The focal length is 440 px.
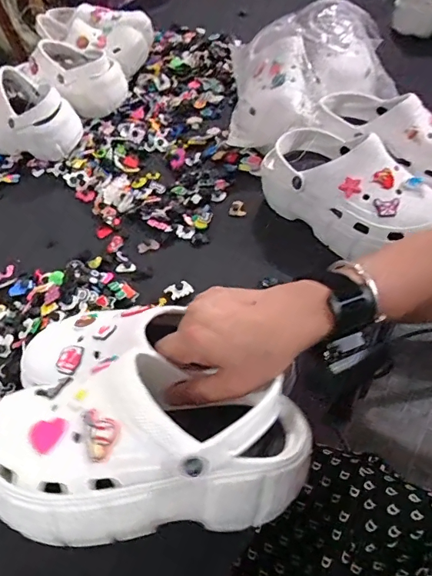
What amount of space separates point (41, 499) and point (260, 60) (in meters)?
0.690

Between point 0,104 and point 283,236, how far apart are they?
0.538 m

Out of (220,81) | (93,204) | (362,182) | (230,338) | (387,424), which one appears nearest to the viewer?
(230,338)

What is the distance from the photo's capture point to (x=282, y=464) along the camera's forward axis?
296 mm

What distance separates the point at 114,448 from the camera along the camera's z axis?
285mm

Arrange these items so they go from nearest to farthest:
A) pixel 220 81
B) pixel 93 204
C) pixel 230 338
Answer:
pixel 230 338, pixel 93 204, pixel 220 81

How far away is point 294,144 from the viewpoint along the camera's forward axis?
644 millimetres

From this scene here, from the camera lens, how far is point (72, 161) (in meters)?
0.769

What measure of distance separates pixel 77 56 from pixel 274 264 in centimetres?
55.9

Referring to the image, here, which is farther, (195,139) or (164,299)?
(195,139)

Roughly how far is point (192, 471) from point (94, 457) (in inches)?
2.59

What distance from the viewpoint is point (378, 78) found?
2.557ft

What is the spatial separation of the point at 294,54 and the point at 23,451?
0.684m

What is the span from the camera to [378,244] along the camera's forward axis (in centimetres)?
54.3

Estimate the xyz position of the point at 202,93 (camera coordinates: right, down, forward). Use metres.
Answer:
(-0.028, -0.371, 0.888)

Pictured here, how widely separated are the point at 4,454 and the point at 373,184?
480 mm

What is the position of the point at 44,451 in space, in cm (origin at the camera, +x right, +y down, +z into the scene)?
(-12.1, 11.5, 29.4)

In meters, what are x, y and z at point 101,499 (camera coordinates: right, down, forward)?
(-0.078, 0.143, 0.283)

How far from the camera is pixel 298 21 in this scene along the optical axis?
0.797 metres

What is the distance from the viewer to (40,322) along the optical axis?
1.726 feet

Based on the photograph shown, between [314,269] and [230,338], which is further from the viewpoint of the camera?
[314,269]

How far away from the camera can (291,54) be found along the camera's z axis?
0.721 meters
